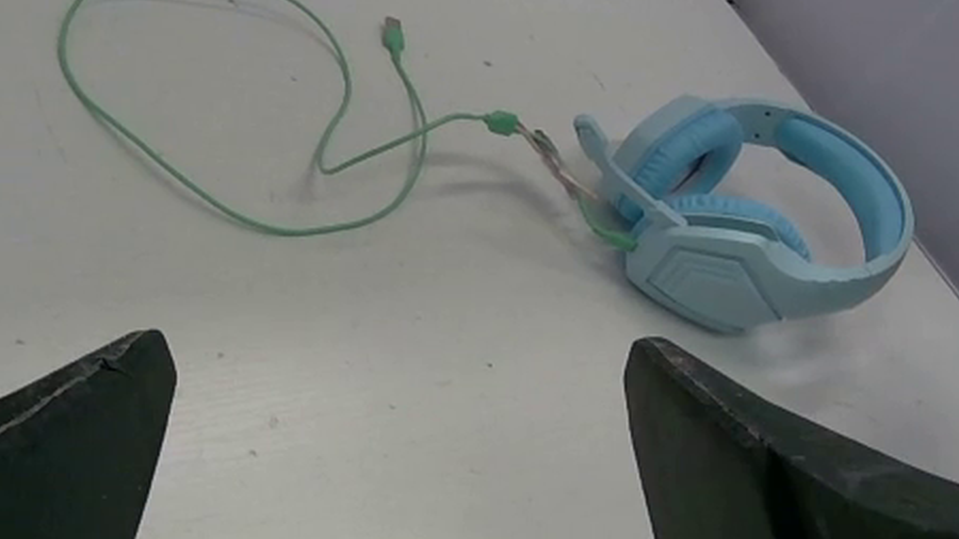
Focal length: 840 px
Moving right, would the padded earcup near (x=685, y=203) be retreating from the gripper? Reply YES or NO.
YES.
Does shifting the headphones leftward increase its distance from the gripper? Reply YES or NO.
NO.
